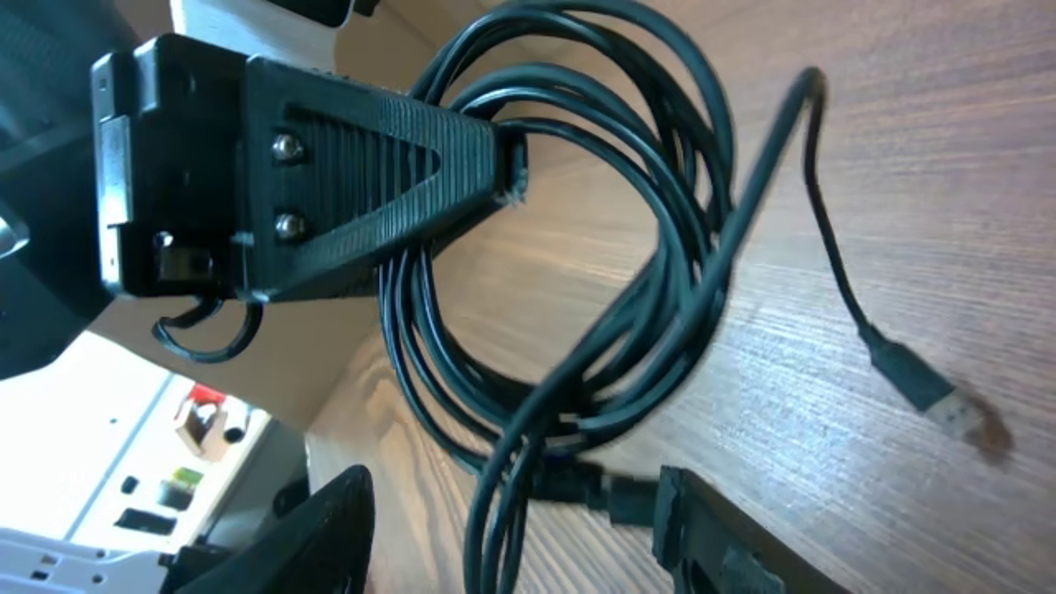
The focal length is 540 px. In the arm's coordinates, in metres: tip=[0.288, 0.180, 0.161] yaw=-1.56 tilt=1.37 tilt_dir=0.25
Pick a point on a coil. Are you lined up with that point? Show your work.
Coil: at (662, 282)
Where the gripper would land if it went straight down: below the picture
Gap right in the picture: about 0.031 m
Gap up in the picture: about 0.038 m
Picture right, in the arm's axes = (cos(yaw), sin(yaw)) = (cos(-1.56), sin(-1.56)) = (0.011, -1.000)
Picture up, in the arm's axes = (-sin(yaw), cos(yaw)) = (1.000, 0.011)
Move = gap right * picture right + gap up * picture up = 0.031 * (0.011, -1.000) + 0.038 * (1.000, 0.011) = (0.038, -0.031) m
New position = tip + move = (0.288, 0.180) + (0.038, -0.031) = (0.326, 0.149) m
Length of the move = sqrt(0.038^2 + (-0.031)^2) = 0.049 m
Lined up (within 0.02 m)? 0.049 >= 0.02, so no
